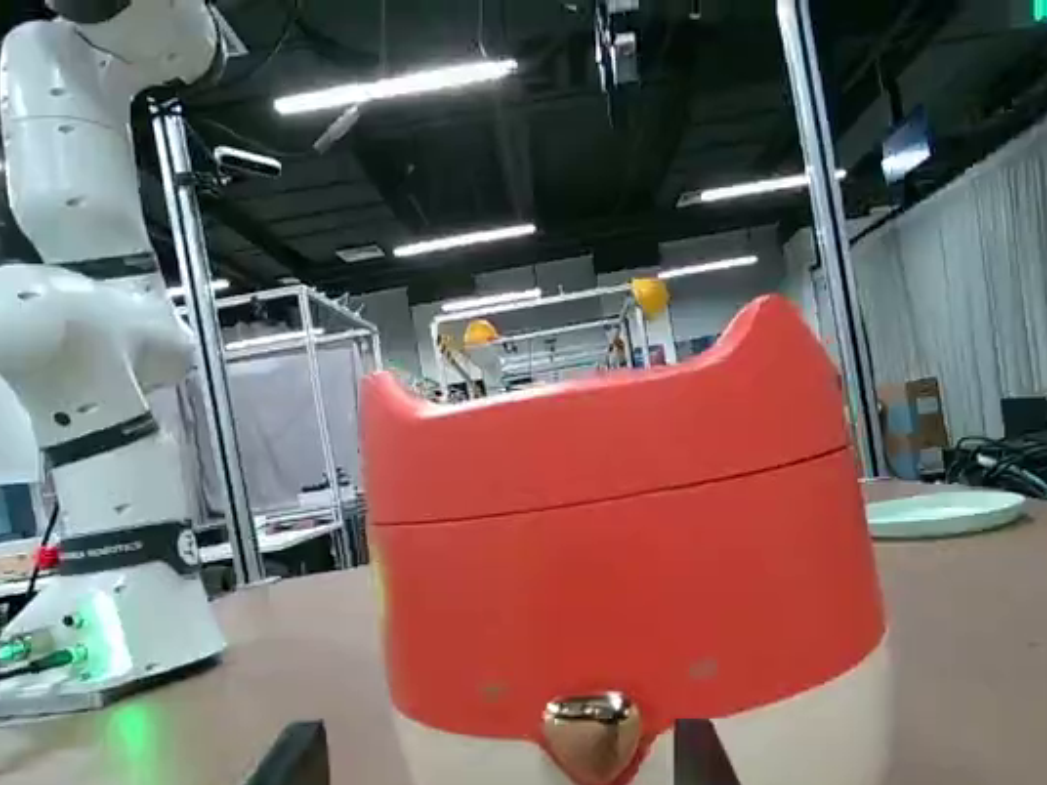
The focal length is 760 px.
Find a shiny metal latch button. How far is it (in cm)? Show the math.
Pixel: (592, 735)
Edge pixels: (560, 699), (634, 772)
Span in the image = √((634 − 560)² + (772 − 699)²) = 104 px
Actual span ≈ 2.7 cm
Depth = focal length × actual span ÷ span in the image = 760 × 2.7 ÷ 104 = 19.7 cm
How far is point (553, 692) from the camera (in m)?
0.198
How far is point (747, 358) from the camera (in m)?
0.200
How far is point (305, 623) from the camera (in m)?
0.889
